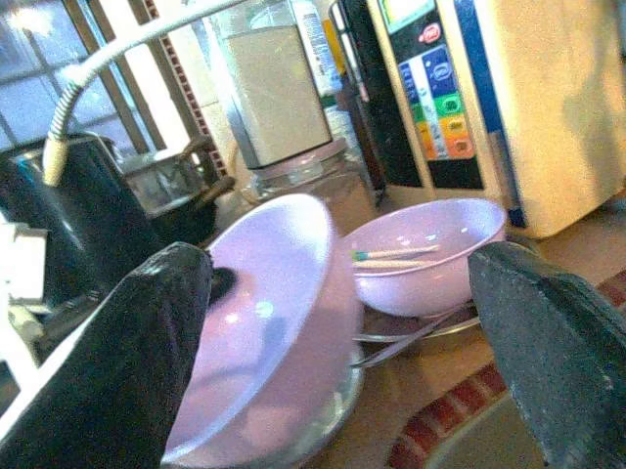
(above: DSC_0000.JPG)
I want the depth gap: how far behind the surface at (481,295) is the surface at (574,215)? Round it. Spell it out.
Twenty-four centimetres.
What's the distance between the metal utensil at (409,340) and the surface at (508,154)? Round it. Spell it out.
Seventeen centimetres.
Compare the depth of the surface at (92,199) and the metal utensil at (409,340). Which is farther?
The surface at (92,199).
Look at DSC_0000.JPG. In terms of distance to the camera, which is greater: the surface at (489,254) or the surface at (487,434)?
The surface at (487,434).
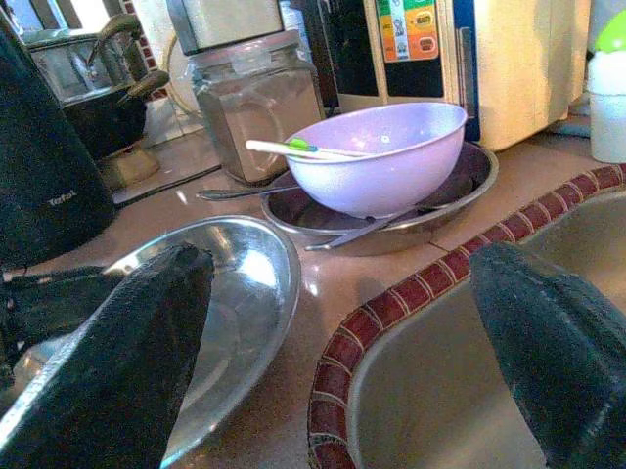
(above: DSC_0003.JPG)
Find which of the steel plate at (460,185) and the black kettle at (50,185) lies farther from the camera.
The black kettle.
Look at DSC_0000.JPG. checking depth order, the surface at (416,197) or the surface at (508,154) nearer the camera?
The surface at (508,154).
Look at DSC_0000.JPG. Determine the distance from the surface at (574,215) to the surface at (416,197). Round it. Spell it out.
Sixteen centimetres.
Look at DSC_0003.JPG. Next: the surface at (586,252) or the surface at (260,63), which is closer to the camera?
The surface at (586,252).
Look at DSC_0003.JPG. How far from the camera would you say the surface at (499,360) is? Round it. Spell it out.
Nine centimetres.
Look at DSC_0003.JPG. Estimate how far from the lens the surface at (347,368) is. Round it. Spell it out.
Twenty centimetres.
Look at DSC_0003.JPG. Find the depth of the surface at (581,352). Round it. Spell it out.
Six centimetres.
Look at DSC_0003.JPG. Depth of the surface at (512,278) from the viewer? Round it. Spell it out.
Eight centimetres.
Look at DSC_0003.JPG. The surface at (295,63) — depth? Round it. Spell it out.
Forty centimetres.
